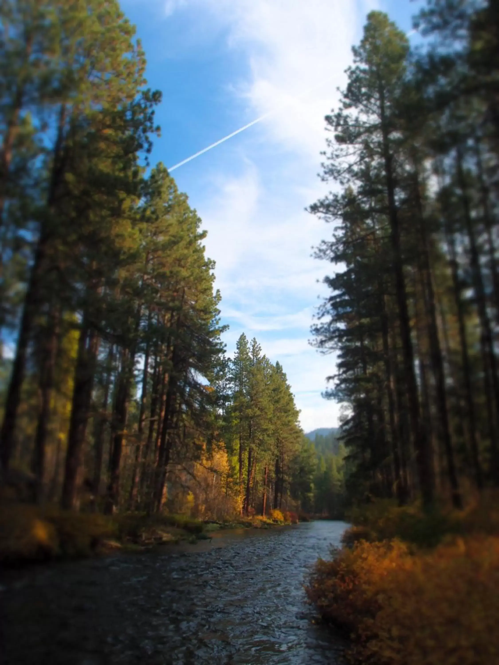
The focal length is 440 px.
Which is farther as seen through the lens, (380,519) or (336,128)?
(336,128)

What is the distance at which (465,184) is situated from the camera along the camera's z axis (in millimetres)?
6484

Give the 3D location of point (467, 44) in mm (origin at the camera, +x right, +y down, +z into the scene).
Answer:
(3414, -4503, 6945)

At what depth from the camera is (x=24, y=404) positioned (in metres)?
7.27

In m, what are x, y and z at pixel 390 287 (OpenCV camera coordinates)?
(4.00, -1.29, 12.59)

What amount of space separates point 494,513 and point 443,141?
5.47 m

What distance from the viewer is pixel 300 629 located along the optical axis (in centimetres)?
912

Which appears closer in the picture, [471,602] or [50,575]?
[471,602]

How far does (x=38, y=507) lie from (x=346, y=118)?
1322 cm

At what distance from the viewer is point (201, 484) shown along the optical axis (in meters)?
31.1

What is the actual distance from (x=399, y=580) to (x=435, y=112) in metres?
7.48

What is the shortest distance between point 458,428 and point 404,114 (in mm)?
6043

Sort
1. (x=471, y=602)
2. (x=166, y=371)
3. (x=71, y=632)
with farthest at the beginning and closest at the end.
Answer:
(x=166, y=371), (x=71, y=632), (x=471, y=602)

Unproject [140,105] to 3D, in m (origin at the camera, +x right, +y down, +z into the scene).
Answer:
(-2.89, -6.01, 11.75)

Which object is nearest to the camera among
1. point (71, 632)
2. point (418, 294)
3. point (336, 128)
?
point (71, 632)

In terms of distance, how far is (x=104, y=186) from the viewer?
33.3ft

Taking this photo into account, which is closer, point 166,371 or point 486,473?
point 486,473

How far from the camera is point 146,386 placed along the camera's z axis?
68.5ft

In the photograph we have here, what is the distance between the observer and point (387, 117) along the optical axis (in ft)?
35.9

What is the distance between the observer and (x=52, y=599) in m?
7.55

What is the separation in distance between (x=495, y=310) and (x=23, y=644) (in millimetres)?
7674

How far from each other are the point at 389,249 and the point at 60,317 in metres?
8.03

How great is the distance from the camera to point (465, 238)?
20.5 feet
